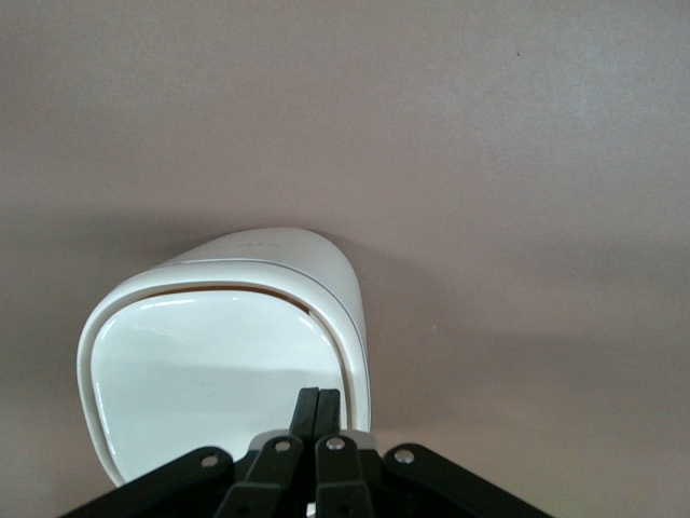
Does the spot at pixel (530, 494) lie beyond 30 inches of the camera? Answer: no
Less than 30 inches between the lens and the spot at pixel (301, 81)? Answer: yes
How much distance separates the camera from the spot at pixel (653, 451)? No need to be exact. Answer in a sentence. Answer: The spot at pixel (653, 451) appears at a camera distance of 13 inches.
Estimate how far the spot at pixel (530, 494) lies from the spot at pixel (501, 176) in the physical scene. No need to be exact. Answer in a sentence. Answer: The distance separating the spot at pixel (501, 176) and the spot at pixel (530, 494) is roughly 10 inches.
Camera distance of the spot at pixel (501, 176)? No need to be exact. Answer in a sentence. Answer: From the viewpoint of this photo, the spot at pixel (501, 176) is 11 inches away.
